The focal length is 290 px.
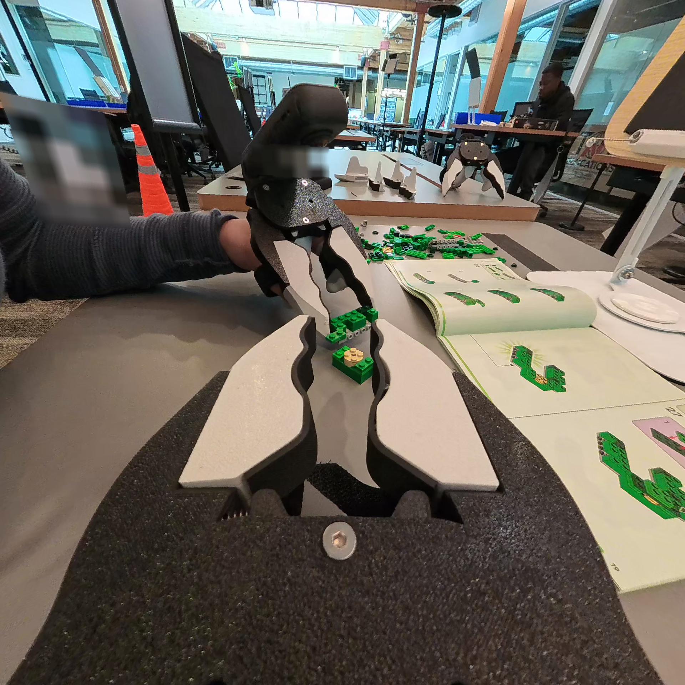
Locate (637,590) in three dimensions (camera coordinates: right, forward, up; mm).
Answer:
(138, 134, -116)

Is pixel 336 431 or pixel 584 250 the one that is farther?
pixel 584 250

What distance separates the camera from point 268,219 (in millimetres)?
238

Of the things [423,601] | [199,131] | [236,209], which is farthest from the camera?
[199,131]

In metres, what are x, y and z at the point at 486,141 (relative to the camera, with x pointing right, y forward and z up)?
(1.383, 2.760, 1.934)

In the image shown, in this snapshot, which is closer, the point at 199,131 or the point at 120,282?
the point at 120,282

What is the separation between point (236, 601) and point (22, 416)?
9.76 inches

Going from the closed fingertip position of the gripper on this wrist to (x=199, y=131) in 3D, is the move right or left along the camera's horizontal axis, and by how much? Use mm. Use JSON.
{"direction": "left", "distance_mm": 378}

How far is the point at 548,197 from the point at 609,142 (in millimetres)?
5369

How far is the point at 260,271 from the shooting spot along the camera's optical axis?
0.27 m

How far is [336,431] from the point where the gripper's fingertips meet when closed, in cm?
8.7

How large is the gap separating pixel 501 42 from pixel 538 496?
232.25 inches

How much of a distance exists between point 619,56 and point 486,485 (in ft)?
20.92

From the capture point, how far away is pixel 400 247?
0.47 m

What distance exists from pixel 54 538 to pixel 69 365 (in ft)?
0.47

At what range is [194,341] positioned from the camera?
262 millimetres

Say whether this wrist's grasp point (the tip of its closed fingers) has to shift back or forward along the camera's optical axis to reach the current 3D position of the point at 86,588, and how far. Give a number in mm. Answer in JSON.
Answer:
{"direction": "back", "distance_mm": 97}

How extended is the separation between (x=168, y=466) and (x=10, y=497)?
172mm

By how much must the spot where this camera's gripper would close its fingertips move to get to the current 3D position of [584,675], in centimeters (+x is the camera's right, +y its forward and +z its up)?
(3.1, -10.6, -5.3)

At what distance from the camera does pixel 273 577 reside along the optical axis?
4.5 cm

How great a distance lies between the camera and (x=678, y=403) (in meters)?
0.23

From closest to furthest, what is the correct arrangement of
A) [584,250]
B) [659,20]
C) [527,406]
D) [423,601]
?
[423,601], [527,406], [584,250], [659,20]

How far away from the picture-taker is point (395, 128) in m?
4.81

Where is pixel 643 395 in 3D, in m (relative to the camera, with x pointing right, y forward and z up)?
(0.244, 0.233, -0.043)

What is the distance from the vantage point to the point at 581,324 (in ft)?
1.00

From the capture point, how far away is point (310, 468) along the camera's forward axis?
0.250 ft

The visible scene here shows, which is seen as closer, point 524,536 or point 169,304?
point 524,536
